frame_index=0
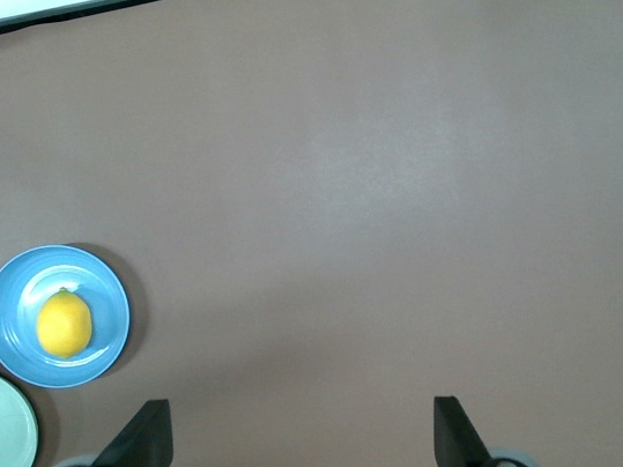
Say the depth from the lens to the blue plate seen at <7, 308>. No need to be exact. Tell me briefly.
Close to 629 millimetres.

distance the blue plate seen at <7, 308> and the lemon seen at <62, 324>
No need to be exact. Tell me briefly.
The distance is about 109 millimetres.

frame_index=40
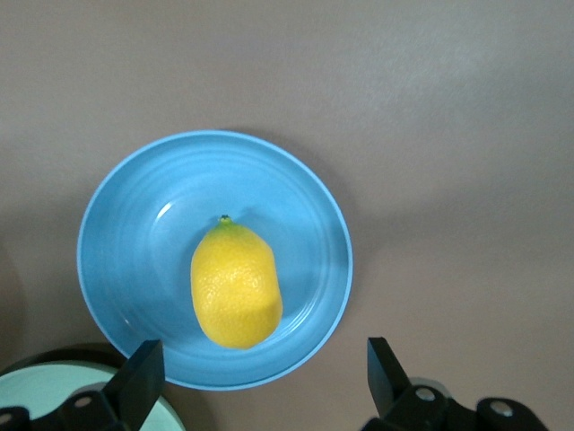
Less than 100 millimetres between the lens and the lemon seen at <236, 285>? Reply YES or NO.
NO

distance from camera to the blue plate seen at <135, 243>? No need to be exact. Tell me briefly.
I'd say 253 millimetres.

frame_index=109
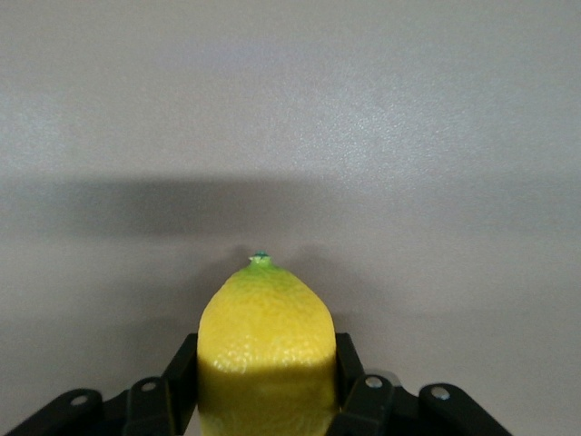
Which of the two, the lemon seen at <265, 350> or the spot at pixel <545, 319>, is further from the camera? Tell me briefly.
The spot at pixel <545, 319> is the more distant one.

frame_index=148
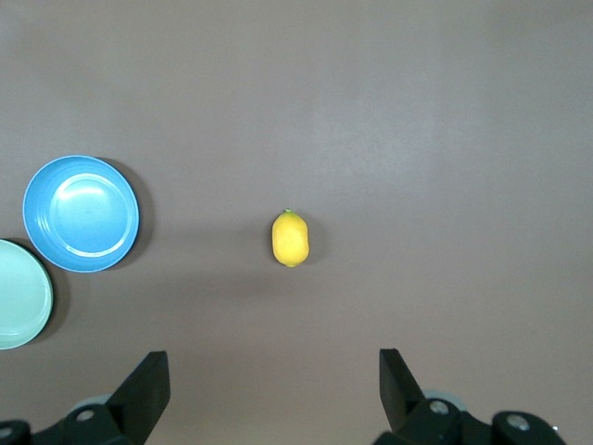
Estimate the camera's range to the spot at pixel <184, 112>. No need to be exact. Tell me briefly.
I'd estimate 595 millimetres.

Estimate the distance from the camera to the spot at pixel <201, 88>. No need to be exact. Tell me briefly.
Somewhere near 590 millimetres.

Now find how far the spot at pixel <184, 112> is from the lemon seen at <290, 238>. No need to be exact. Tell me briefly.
I'd say 278 millimetres.

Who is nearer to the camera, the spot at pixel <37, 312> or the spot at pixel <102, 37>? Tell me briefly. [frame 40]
I'd say the spot at pixel <102, 37>.

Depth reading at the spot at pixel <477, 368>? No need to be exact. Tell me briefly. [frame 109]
183 millimetres, roughly.

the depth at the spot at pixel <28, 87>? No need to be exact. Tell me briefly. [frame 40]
It's roughly 243 millimetres from the lens.

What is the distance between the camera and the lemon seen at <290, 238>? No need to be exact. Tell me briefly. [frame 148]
It's 542 millimetres away.

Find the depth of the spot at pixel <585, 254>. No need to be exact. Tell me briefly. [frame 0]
Estimated at 624 millimetres.

